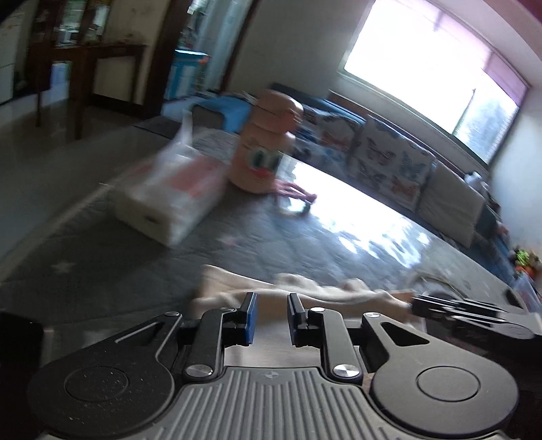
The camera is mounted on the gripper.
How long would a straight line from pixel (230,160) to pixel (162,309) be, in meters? roughly 0.325 m
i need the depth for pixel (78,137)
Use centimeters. 147.7 cm or so.
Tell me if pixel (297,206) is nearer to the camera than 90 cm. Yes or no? yes
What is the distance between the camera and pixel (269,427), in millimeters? Depth: 41 mm.
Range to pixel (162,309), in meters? 0.200 m.
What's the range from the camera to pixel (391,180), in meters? About 1.623 m.
